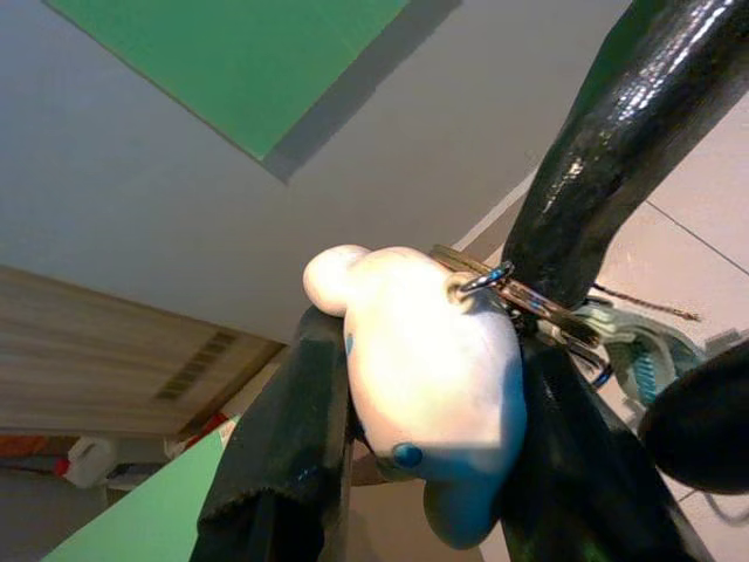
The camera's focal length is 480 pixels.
| real length of the white plush charm | 4 centimetres |
| camera range to the white plush charm | 6 centimetres |
